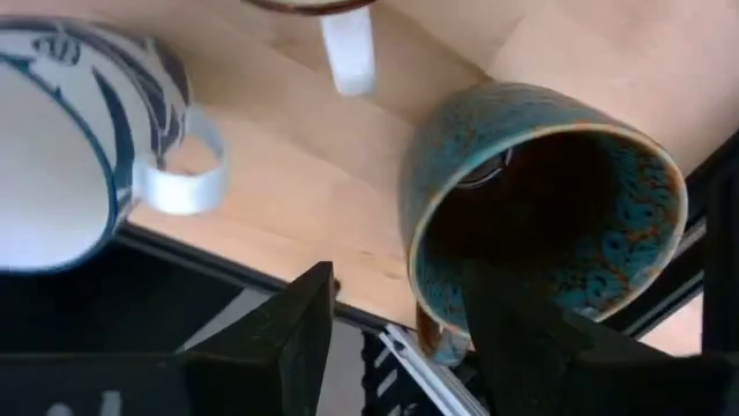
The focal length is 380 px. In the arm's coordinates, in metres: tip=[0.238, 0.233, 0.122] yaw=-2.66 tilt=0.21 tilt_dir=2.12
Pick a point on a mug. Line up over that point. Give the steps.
Mug: at (98, 114)
Spot straight below the gripper: (398, 238)
Gap right in the image ≈ -0.098 m
Gap up in the image ≈ 0.035 m
Image right, in the arm's axes = (cos(yaw), sin(yaw)) = (cos(-2.66), sin(-2.66)) = (-0.886, -0.463)
Image up, in the arm's axes = (-sin(yaw), cos(yaw)) = (0.463, -0.886)
Move = gap right × image right + gap up × image up = -0.098 × (-0.886, -0.463) + 0.035 × (0.463, -0.886) = (0.103, 0.014) m
Target = tip + move = (0.238, 0.233) + (0.103, 0.014) = (0.341, 0.247) m
Length of the move = √(0.103² + 0.014²) = 0.104 m
Lined up already (within 0.02 m)? 0.104 ≥ 0.02, so no
